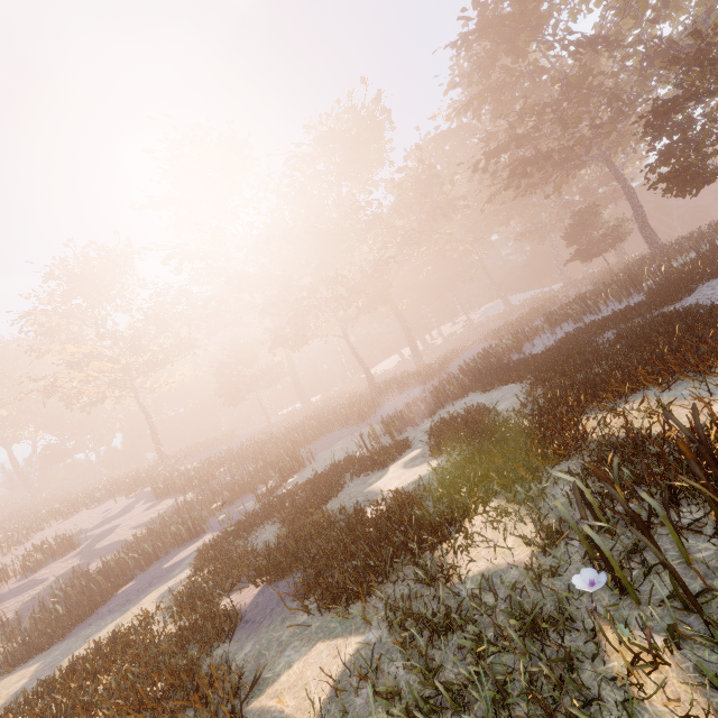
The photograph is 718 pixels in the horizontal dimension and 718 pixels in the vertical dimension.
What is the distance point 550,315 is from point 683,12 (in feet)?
65.3

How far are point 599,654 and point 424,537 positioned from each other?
321 cm

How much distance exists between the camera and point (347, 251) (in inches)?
1683

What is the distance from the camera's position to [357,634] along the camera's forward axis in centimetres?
500

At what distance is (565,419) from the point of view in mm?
7391

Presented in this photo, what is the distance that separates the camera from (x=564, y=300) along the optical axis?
41969mm

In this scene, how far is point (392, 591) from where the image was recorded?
552 cm

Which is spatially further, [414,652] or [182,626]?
[182,626]

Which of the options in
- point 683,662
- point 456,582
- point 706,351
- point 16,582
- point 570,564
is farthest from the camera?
point 16,582

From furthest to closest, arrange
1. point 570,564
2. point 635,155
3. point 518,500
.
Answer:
point 635,155, point 518,500, point 570,564

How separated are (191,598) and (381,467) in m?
6.67

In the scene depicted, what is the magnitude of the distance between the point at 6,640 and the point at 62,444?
59.8m

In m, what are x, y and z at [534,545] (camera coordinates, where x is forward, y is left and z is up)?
(4.84, -2.37, -2.52)

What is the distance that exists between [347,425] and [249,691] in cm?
2581

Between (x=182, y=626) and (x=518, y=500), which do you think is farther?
(x=182, y=626)

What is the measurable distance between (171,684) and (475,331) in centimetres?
5833

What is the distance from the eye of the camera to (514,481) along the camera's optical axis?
6.54 meters

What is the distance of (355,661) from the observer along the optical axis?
4203 mm

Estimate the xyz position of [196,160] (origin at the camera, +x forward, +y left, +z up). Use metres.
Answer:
(43.44, 19.61, 23.96)

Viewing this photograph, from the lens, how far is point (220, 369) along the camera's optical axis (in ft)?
158

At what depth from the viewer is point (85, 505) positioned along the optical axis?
35.7m

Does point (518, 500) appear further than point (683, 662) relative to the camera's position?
Yes

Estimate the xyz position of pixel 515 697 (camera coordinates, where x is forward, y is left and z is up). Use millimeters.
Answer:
(3033, -1322, -2858)
